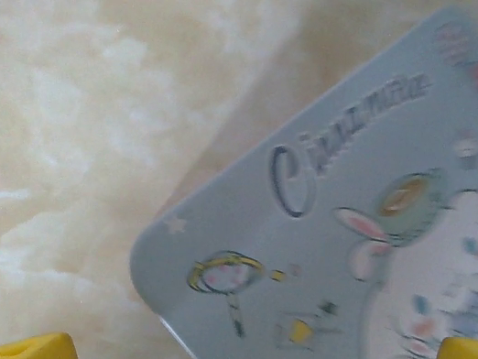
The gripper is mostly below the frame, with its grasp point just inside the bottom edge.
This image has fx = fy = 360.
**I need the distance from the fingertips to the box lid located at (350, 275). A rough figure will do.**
Around 5 centimeters.

